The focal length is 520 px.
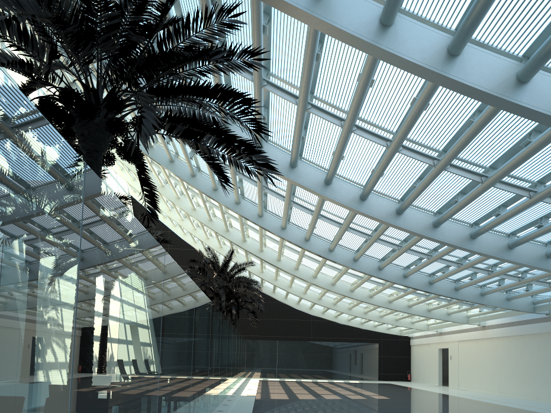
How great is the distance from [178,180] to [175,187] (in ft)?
5.66

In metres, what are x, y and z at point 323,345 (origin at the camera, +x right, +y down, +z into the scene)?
(3.33, 9.50, 34.69)

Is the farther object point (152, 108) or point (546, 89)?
point (546, 89)

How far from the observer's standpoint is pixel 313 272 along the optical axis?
2470 centimetres

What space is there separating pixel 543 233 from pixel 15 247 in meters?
11.2

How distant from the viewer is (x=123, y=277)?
4.51 m

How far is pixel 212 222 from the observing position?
25.3 m

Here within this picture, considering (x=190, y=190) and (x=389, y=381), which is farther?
(x=389, y=381)

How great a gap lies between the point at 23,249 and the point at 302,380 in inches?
1294

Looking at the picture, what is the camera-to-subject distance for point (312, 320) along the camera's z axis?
120 feet

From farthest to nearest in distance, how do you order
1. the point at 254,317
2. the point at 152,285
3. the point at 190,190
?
the point at 254,317, the point at 190,190, the point at 152,285

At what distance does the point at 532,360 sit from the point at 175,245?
25439mm

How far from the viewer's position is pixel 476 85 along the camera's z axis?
278 inches

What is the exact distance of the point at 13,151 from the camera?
2628mm

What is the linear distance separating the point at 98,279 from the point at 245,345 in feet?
104

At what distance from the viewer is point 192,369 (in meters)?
8.73

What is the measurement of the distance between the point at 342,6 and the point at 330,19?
24cm

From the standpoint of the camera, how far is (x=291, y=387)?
2489 cm

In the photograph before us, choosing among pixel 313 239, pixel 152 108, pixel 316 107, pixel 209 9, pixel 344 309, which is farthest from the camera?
pixel 344 309

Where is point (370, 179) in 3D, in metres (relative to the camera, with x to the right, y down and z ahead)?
(2.11, -0.58, 11.84)

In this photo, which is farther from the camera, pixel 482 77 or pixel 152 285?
pixel 482 77

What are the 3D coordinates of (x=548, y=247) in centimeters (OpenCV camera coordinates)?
(672, 100, 1275)

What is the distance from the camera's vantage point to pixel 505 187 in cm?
1005
